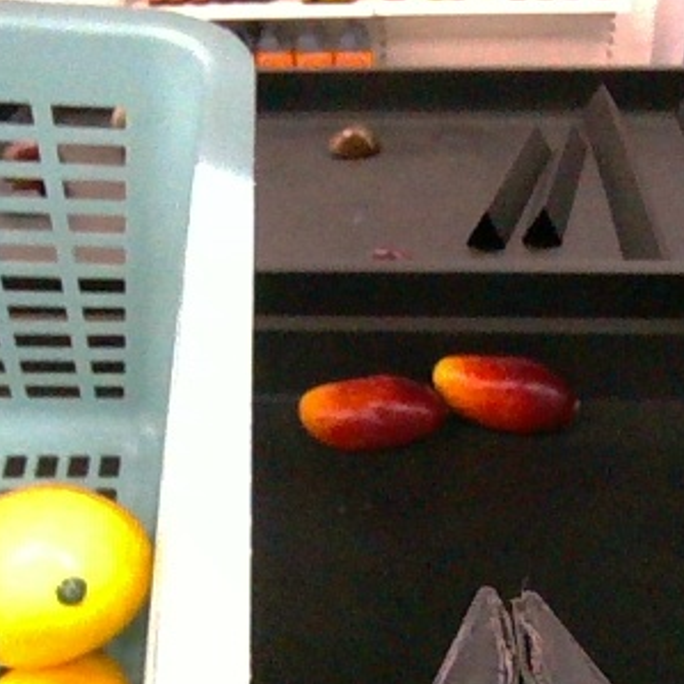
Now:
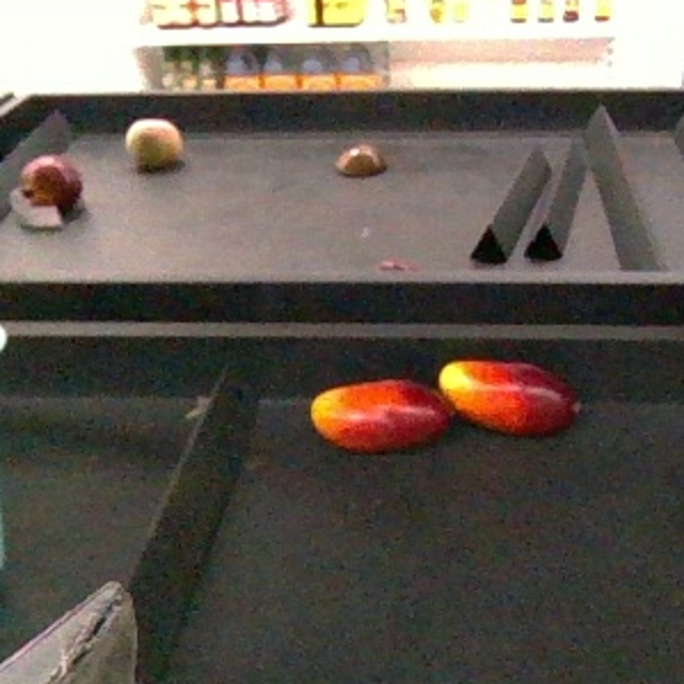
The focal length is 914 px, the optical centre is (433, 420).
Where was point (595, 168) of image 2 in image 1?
[597, 150]
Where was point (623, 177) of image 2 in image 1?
[626, 160]
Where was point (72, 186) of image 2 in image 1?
hidden
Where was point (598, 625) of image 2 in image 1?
[599, 640]
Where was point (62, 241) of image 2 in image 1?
hidden
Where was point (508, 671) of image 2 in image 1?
out of view
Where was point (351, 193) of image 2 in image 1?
[343, 176]
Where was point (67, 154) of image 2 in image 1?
hidden
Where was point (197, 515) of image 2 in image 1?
hidden
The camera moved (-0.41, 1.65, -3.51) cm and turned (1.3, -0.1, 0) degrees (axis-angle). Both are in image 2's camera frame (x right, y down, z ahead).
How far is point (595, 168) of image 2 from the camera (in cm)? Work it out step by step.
Same point in image 1: (597, 150)
Lens distortion: small
Corrected for the turn = (597, 150) rotated by (-1.3, 0.1, 0) degrees = (598, 172)
Disparity in y = 172 - 168 = 4 px, too small to triangulate
Depth ≈ 137.4 cm
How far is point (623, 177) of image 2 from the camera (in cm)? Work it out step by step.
Same point in image 1: (626, 160)
Lens distortion: small
Corrected for the turn = (626, 160) rotated by (-1.3, 0.1, 0) degrees = (626, 182)
Disparity in y = 182 - 177 = 5 px, too small to triangulate
Depth ≈ 125.5 cm
